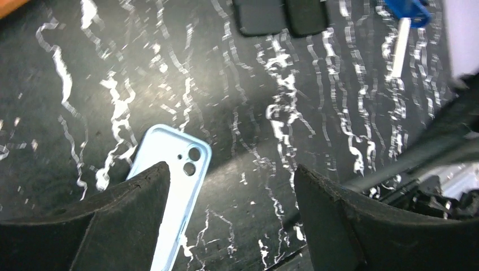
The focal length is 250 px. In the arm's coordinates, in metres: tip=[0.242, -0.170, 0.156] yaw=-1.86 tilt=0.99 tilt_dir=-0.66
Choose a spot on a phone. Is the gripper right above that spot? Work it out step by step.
Phone: pixel (168, 146)
Going straight down, the gripper lands at: (173, 155)
Offset right in the image: about -0.005 m
Offset up in the image: about 0.010 m
Image right, in the arm's axes = (cos(yaw), sin(yaw)) = (cos(-1.86), sin(-1.86)) = (-0.285, -0.958)
Image up, in the arm's axes = (-sin(yaw), cos(yaw)) = (0.958, -0.285)
Move = offset right * image right + offset up * image up = -0.005 * (-0.285, -0.958) + 0.010 * (0.958, -0.285) = (0.011, 0.002) m
Goal = tip + move = (0.242, -0.170) + (0.011, 0.002) = (0.253, -0.168) m
Length of the move = sqrt(0.011^2 + 0.002^2) = 0.011 m
Lined up (within 0.02 m)? 0.011 < 0.02, so yes
